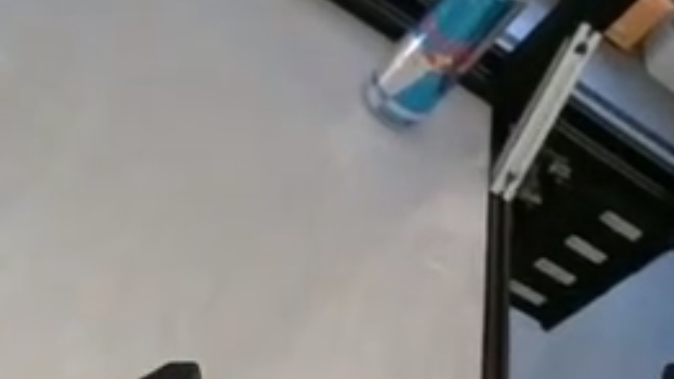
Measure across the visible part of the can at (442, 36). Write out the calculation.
Real size ≈ 4.7 cm
Endpoints: (421, 19), (473, 62)
Size in pixels = √((473 − 421)² + (62 − 19)²) = 67 px
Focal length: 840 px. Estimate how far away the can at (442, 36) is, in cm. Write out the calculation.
Distance from the camera = focal length × real size ÷ size in pixels = 840 × 4.7 ÷ 67 = 58.9 cm
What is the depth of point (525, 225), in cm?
81.9
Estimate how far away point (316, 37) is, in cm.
64.2
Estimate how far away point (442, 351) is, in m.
0.53
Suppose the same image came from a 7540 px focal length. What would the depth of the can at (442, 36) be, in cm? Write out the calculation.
Distance from the camera = focal length × real size ÷ size in pixels = 7540 × 4.7 ÷ 67 = 528.9 cm
